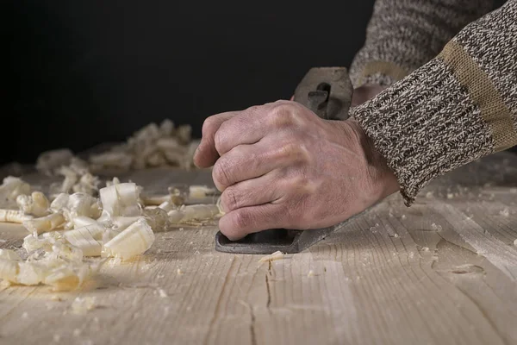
(1) Is pixel (39, 288) located more distant from the camera compared to the hand plane at (327, 107)?
Solution: Nope
(2) Pixel (419, 9): how much farther than pixel (386, 116)? (Unit: inches) Roughly is fine.
Solution: 13
(3) how far between the hand plane at (327, 107) and pixel (39, 288)
(Unit: inches) Roughly is fine.
Solution: 9
(4) Along the viewing direction, how far away is pixel (234, 245)? (Unit: inches) Roughly is fine.
Solution: 25
(5) I need the actual distance from pixel (386, 116) to pixel (234, 245), not the on-screen one. (Unit: inches) Roughly is fine.
Solution: 5
